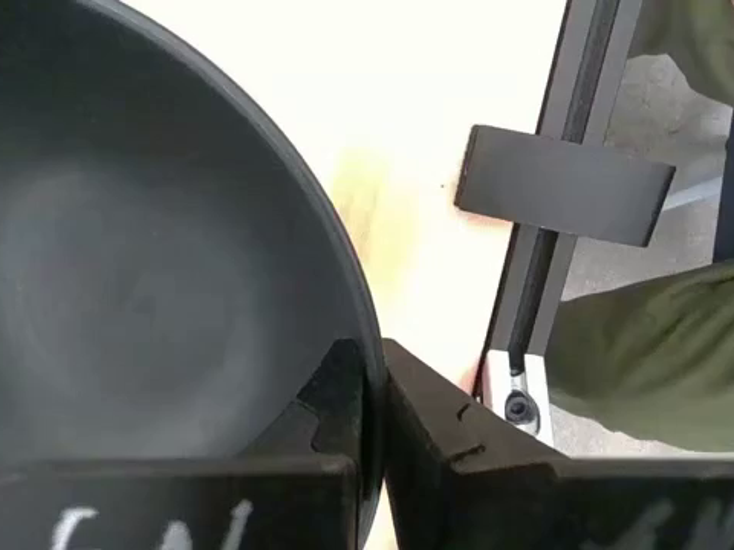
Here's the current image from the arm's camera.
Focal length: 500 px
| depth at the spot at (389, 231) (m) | 0.17 |
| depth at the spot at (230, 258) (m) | 0.13 |
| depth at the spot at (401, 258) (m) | 0.18 |
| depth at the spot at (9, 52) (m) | 0.09 |
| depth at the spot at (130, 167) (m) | 0.12 |
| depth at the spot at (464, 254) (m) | 0.18 |
